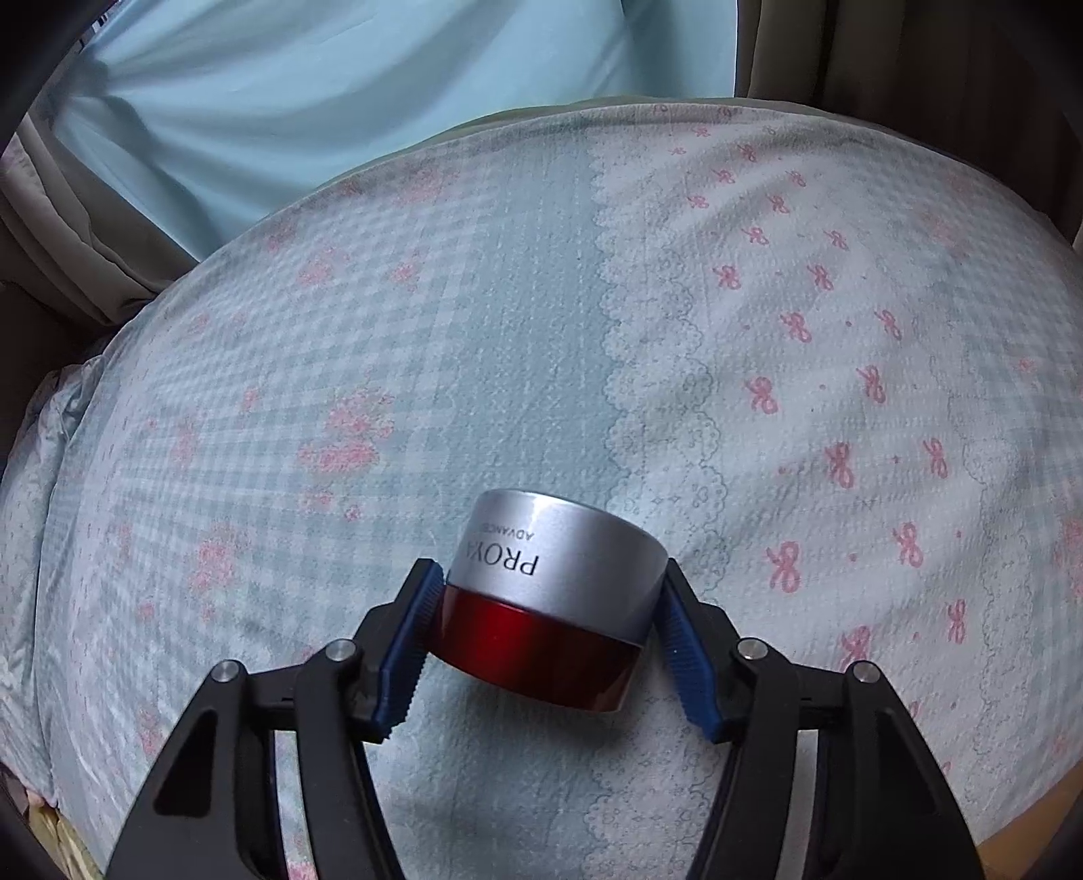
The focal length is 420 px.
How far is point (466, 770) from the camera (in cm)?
10.4
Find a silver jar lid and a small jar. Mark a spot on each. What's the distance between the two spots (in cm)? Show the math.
Silver jar lid: pixel (573, 563), depth ≈ 8.6 cm
Small jar: pixel (550, 594), depth ≈ 8.3 cm
Gap across the image ≈ 0.8 cm
Depth gap = 8.6 - 8.3 = 0.3 cm
Straight-line distance = sqrt(gap across the image^2 + depth gap^2) = sqrt(0.8^2 + 0.3^2) = 0.9 cm
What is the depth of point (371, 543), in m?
0.14
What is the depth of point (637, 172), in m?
0.20
